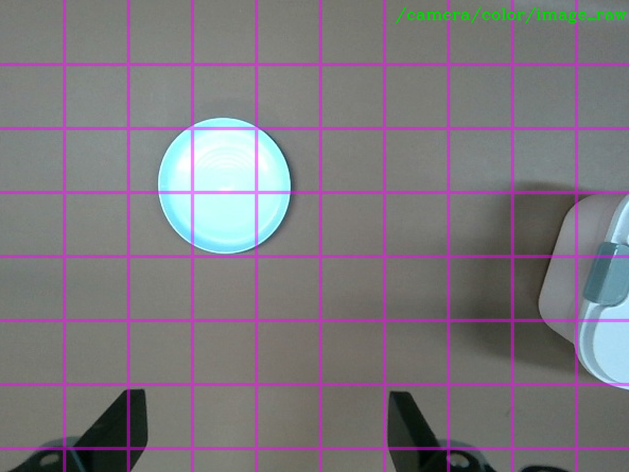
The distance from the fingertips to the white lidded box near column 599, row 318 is 428 millimetres.
